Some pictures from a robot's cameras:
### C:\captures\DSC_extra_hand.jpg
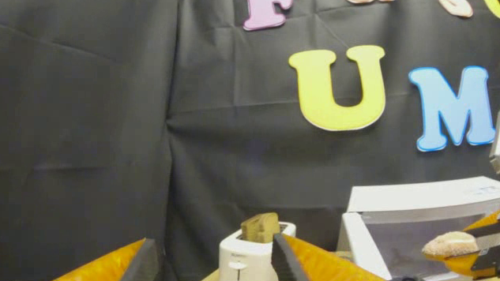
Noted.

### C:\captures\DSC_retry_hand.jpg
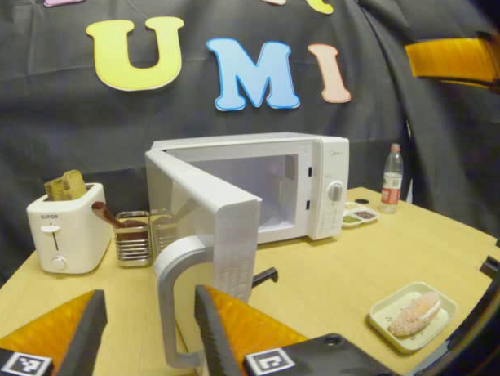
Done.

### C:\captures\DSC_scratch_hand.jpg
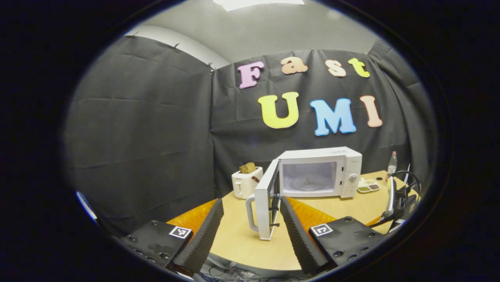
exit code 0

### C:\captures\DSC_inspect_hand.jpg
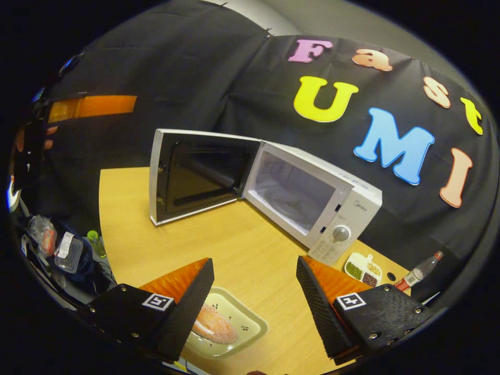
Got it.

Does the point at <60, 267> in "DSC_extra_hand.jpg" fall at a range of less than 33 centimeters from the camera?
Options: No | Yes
No
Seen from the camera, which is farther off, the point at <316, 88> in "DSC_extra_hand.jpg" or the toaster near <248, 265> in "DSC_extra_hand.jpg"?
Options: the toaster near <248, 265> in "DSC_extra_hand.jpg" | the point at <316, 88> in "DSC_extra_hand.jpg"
the point at <316, 88> in "DSC_extra_hand.jpg"
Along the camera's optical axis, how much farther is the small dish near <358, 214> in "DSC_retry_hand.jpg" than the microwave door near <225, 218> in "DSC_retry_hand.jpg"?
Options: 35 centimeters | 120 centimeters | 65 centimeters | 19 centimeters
65 centimeters
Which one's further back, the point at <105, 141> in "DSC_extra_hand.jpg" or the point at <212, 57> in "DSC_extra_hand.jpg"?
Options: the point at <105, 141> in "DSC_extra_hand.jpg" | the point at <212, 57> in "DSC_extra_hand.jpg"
the point at <212, 57> in "DSC_extra_hand.jpg"
